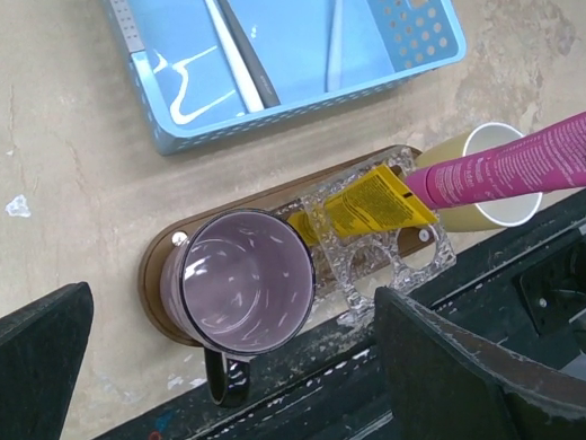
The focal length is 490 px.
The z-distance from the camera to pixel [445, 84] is 54.7 centimeters.
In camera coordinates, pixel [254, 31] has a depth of 44.9 centimeters.
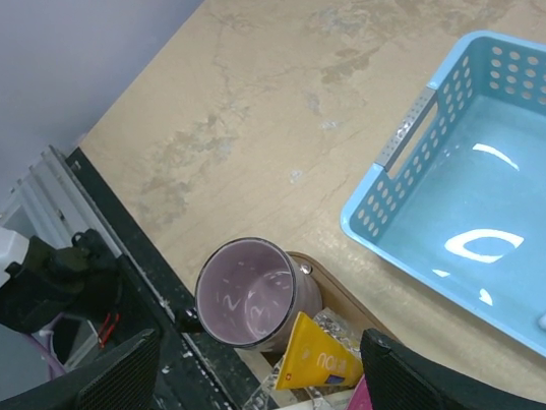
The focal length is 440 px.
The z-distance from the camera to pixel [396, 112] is 48.2 centimeters.
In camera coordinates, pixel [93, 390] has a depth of 8.5 centimeters.
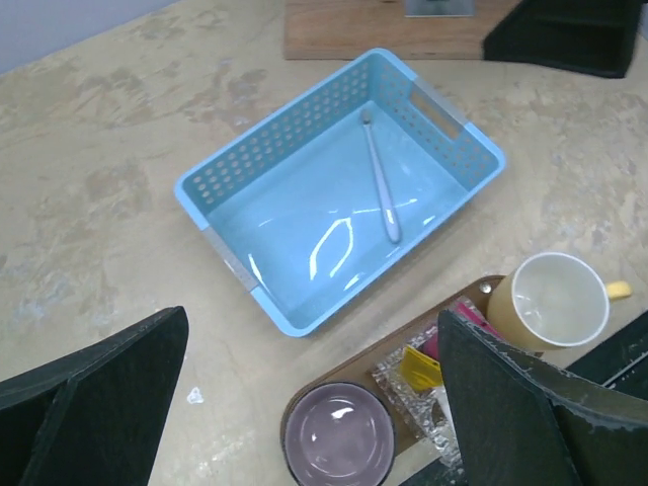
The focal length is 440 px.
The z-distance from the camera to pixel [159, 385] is 12.3 centimeters.
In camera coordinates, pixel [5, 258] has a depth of 51.5 centimeters.
